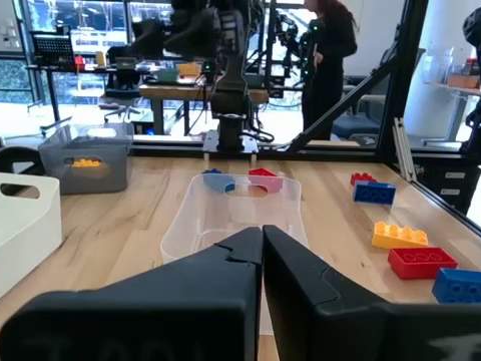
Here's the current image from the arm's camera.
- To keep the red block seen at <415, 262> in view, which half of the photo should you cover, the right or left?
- Left
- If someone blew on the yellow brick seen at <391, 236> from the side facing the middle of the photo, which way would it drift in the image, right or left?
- Right
